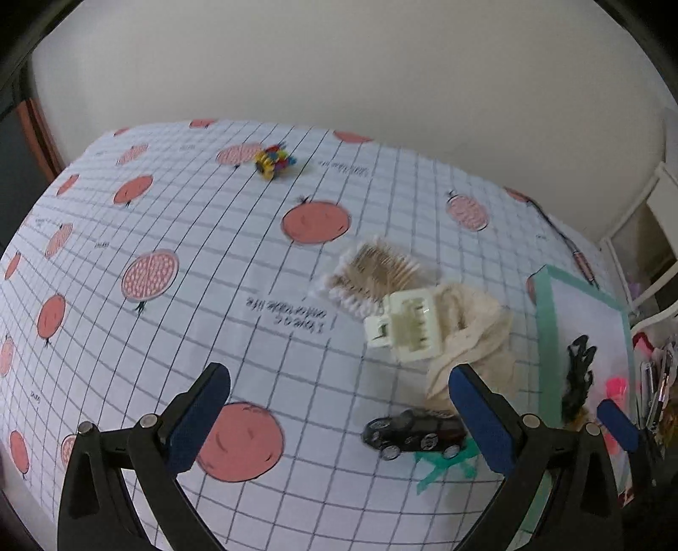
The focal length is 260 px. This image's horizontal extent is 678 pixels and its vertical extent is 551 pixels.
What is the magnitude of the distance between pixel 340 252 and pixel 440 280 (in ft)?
0.330

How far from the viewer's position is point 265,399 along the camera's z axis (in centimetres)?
17.3

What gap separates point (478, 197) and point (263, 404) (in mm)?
370

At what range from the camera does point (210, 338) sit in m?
0.190

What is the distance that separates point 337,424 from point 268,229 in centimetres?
18.9

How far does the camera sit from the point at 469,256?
10.34 inches

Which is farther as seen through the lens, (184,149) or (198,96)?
(198,96)

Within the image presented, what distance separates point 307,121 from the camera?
423 mm

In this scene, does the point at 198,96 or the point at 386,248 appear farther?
the point at 198,96

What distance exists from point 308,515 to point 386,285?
18.5 cm

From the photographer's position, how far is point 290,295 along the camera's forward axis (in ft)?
0.712

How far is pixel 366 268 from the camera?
197mm

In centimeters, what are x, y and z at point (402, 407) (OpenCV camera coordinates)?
(4.9, 8.9, 18.0)

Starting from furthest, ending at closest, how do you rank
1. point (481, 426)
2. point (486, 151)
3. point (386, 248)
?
1. point (486, 151)
2. point (386, 248)
3. point (481, 426)

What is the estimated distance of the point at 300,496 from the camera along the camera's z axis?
140 mm

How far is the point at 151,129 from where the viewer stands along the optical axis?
1.201 feet

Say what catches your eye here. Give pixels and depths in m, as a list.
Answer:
- small colourful brick toy (273, 160): 0.264 m
- cream cloth (474, 339): 0.163 m
- green tape cross (440, 466): 0.157 m
- fruit-print tablecloth (237, 263): 0.227 m
- black toy car (413, 432): 0.141 m

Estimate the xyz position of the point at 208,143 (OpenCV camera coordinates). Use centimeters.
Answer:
(-20.6, -23.5, 32.9)
